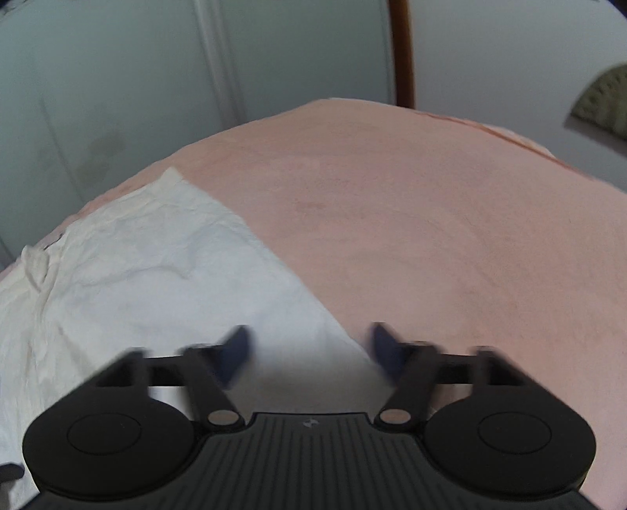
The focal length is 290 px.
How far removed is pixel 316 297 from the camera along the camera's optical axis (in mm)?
151

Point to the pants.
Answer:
(157, 267)

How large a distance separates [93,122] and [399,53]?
1131 millimetres

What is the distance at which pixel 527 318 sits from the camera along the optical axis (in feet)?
0.39

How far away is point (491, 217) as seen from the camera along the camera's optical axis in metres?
0.17

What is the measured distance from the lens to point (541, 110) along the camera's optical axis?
0.68m

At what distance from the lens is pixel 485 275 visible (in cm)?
14.1

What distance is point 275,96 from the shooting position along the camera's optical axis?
2.498ft

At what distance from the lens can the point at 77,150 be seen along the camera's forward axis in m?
0.47

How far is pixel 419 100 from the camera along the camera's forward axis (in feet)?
3.51

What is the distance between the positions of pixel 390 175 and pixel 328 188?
5.1 cm

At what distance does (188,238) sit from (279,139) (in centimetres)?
16.2

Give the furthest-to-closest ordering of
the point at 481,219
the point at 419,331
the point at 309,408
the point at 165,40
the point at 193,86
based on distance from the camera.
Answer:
1. the point at 193,86
2. the point at 165,40
3. the point at 481,219
4. the point at 419,331
5. the point at 309,408

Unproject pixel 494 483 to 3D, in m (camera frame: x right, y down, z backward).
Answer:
(0.032, 0.038, -0.033)

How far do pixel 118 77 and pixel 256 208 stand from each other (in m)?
0.61

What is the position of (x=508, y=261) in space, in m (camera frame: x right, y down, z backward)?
(0.114, -0.003, -0.144)

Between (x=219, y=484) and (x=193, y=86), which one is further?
(x=193, y=86)

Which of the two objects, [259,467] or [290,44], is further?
[290,44]
